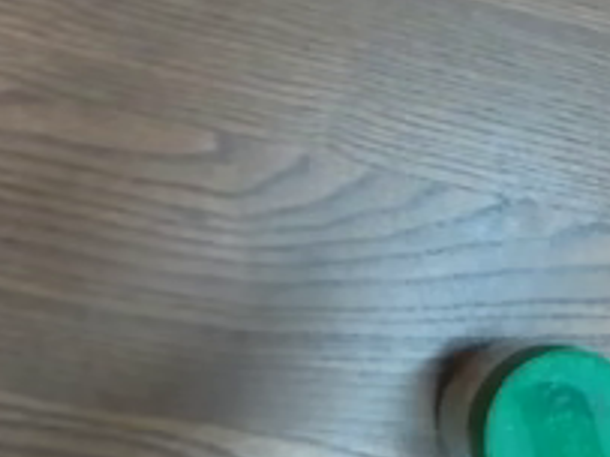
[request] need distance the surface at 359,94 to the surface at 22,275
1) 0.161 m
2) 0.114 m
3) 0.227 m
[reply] 1
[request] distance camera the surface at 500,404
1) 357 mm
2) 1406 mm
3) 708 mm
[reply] 1
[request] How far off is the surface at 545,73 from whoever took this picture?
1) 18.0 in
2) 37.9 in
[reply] 1
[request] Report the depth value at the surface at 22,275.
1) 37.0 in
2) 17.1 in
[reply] 2
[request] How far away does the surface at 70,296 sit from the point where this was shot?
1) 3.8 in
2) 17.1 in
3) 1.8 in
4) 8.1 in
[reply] 2
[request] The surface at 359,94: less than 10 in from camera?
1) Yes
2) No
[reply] 2
